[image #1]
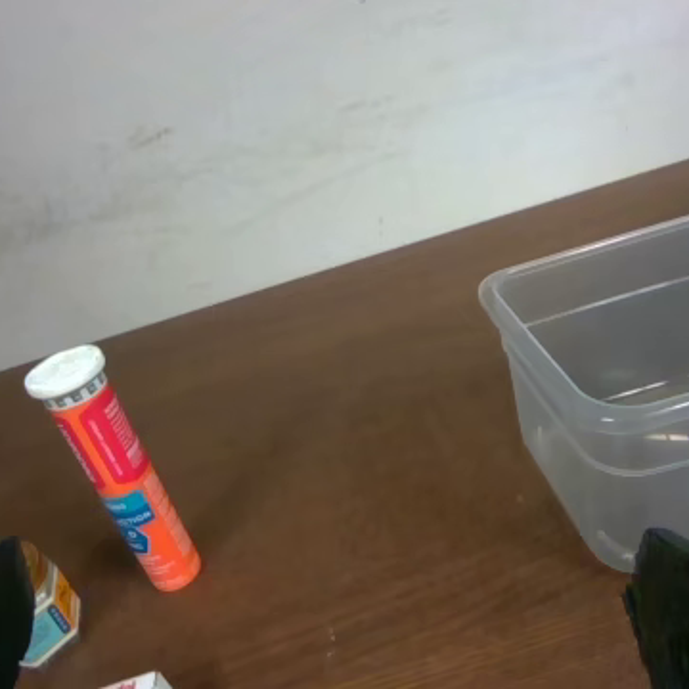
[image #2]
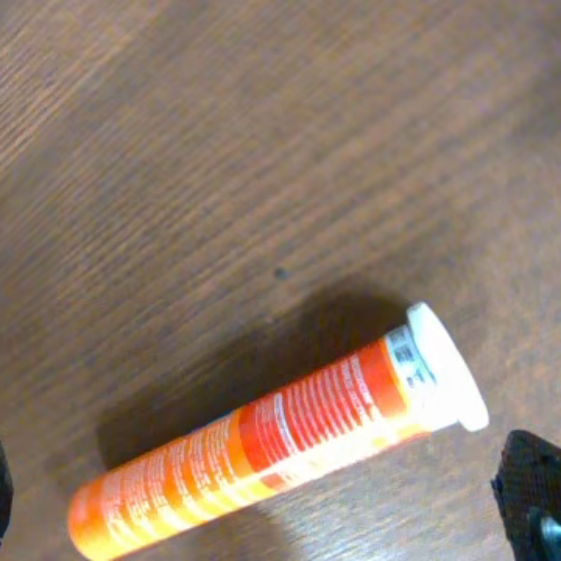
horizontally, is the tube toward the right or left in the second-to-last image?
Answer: left
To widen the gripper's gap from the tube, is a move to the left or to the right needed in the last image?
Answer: left
